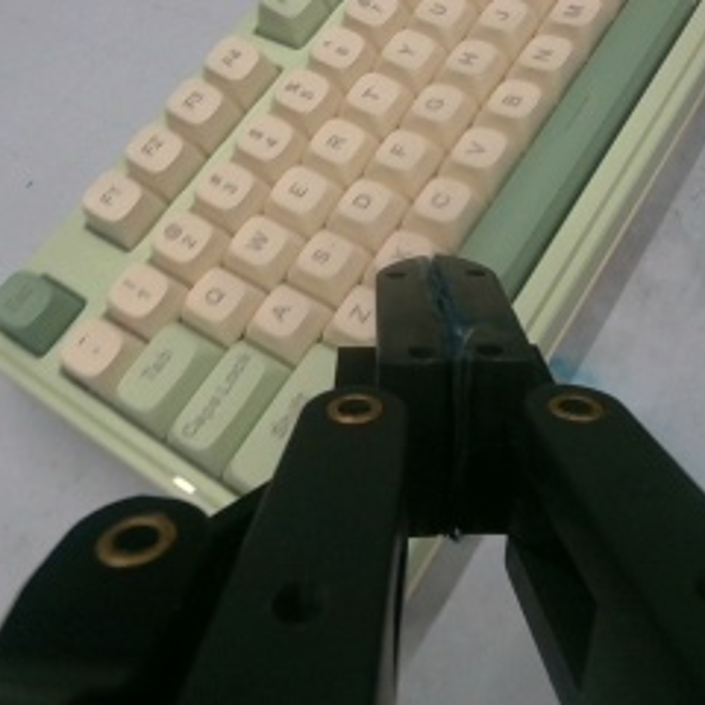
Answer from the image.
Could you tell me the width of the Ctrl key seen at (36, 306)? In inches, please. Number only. 0.8
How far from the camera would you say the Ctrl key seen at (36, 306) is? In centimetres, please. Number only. 17.0
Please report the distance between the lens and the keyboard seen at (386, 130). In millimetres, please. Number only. 184
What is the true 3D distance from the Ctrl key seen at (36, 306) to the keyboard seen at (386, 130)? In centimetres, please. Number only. 10.8
